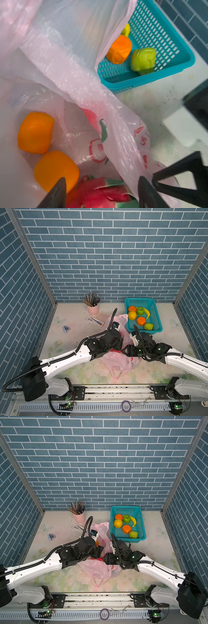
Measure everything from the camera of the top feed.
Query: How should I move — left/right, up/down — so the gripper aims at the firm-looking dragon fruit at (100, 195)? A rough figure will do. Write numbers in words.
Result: zero centimetres right / nine centimetres down
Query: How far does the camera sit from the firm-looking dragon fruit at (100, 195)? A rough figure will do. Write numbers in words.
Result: eighteen centimetres
